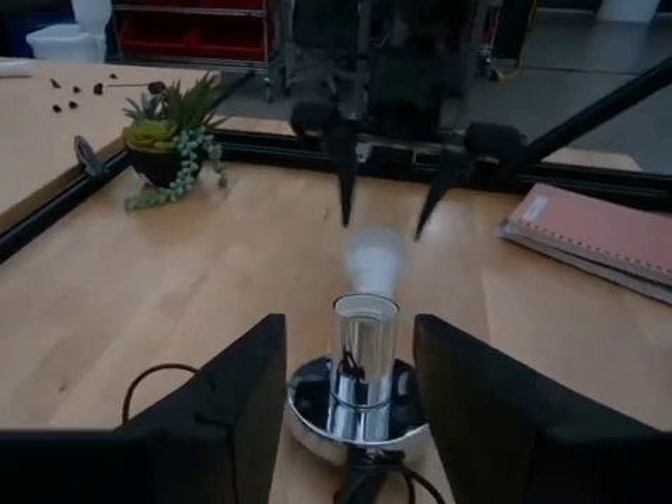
Shift the hand to face the socket @ (x=361, y=378): how much over and up or down?
2.3 cm right, 10.9 cm down

how far is the socket @ (x=361, y=378) in front of gripper along the direction its pointing
roughly 13.8 cm

